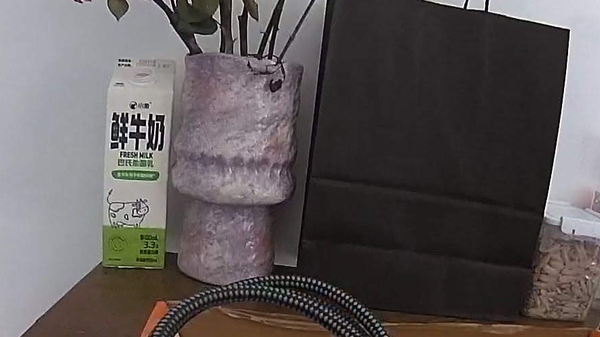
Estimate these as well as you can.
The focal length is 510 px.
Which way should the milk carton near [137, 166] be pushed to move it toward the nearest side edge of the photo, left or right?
Left
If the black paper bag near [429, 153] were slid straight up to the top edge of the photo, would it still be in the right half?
Yes
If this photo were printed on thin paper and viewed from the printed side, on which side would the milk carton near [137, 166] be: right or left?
Left
